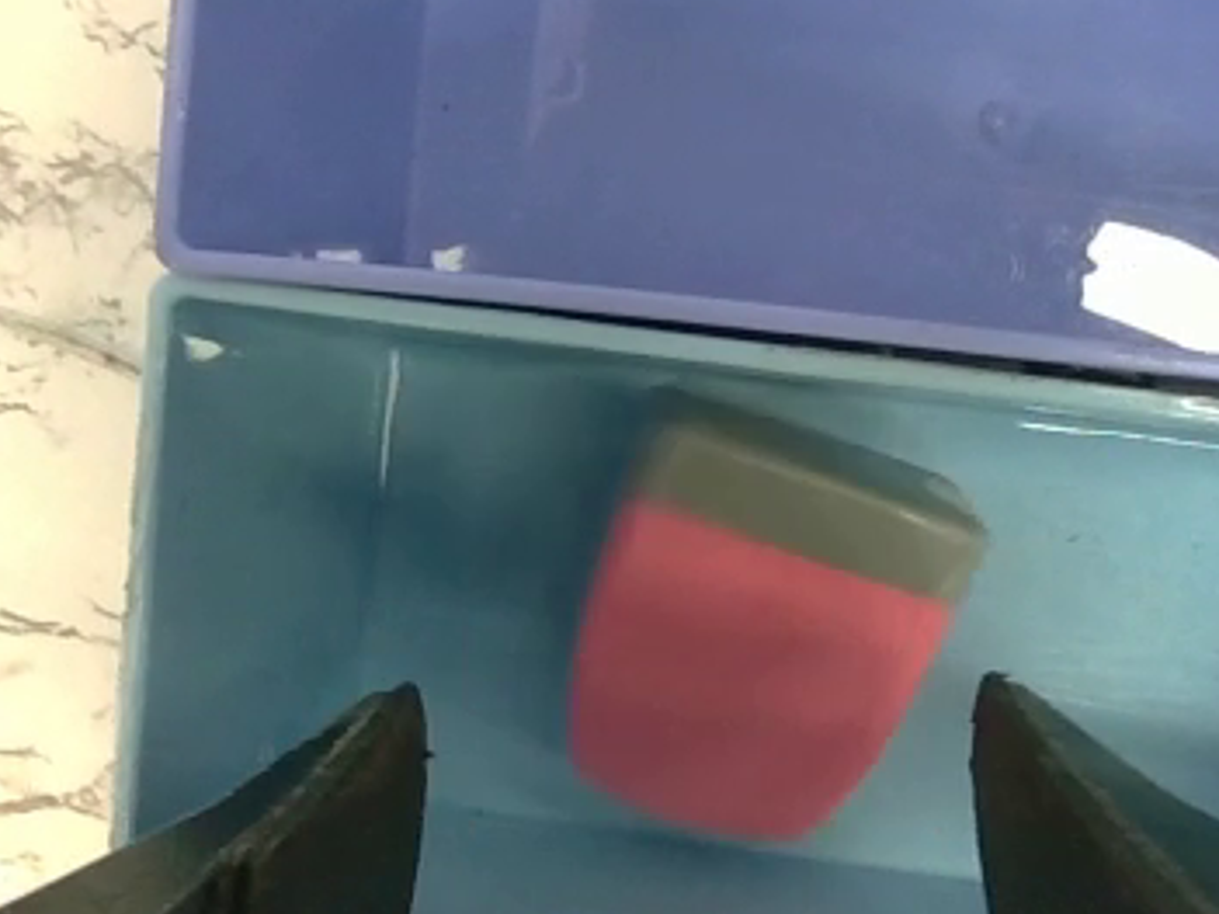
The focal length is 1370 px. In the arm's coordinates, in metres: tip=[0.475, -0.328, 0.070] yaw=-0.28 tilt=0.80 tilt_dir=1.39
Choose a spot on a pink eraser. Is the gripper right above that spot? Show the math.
Pink eraser: pixel (786, 568)
Going straight down, the gripper lands at: (718, 677)
Offset right in the picture ≈ 0.008 m
Offset up in the picture ≈ 0.014 m
Picture right, in the arm's axes = (cos(yaw), sin(yaw)) = (cos(-0.28), sin(-0.28)) = (0.961, -0.276)
Picture up, in the arm's axes = (-sin(yaw), cos(yaw)) = (0.276, 0.961)
Move = offset right × picture right + offset up × picture up = 0.008 × (0.961, -0.276) + 0.014 × (0.276, 0.961) = (0.012, 0.011) m
New position = tip + move = (0.475, -0.328) + (0.012, 0.011) = (0.487, -0.317) m
Length of the move = √(0.012² + 0.011²) = 0.016 m
Lined up (within 0.02 m)? 0.016 < 0.02, so yes
